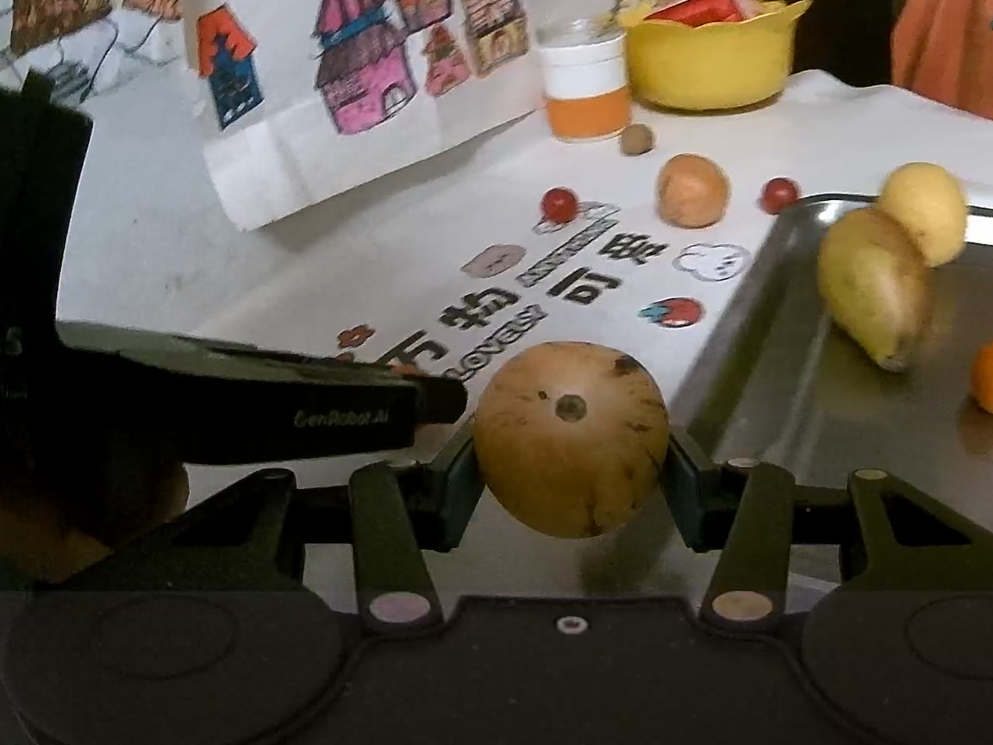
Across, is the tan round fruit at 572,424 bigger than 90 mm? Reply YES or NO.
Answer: NO
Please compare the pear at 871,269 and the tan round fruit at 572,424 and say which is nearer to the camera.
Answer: The tan round fruit
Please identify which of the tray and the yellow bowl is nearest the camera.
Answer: The tray
